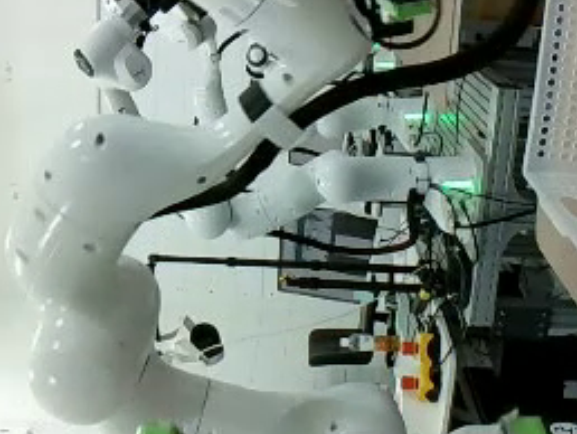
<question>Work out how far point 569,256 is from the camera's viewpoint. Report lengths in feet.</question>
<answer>2.7 feet.</answer>
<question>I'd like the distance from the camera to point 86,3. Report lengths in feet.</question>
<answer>13.7 feet.</answer>
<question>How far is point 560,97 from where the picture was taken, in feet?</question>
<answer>2.4 feet.</answer>
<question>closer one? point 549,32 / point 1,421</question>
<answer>Point 549,32.</answer>
